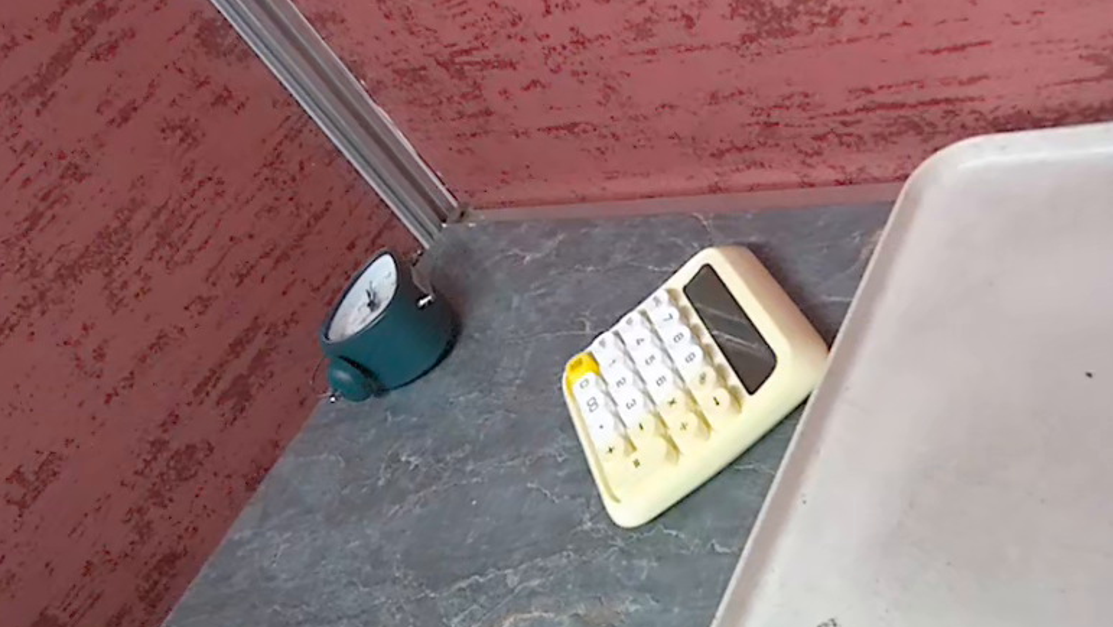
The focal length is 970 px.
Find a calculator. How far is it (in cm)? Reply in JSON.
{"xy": [708, 363], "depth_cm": 49.4}
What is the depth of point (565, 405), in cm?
57.8
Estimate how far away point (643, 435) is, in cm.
48.4
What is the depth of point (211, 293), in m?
0.75
